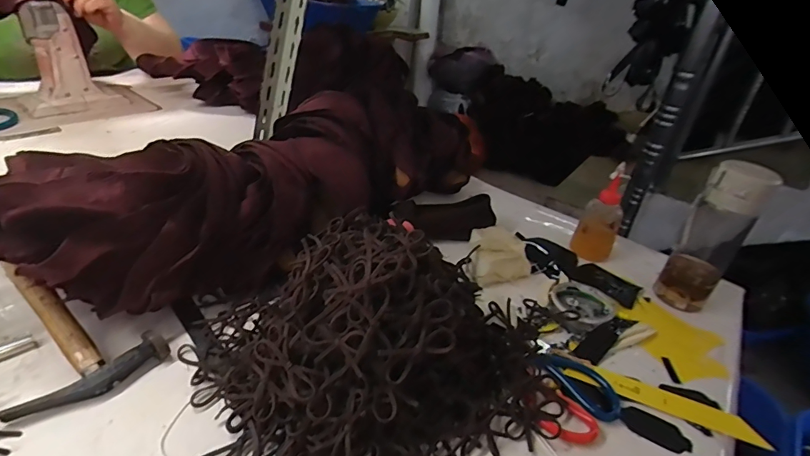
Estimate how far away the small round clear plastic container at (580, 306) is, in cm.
59.9
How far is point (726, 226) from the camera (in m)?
0.564
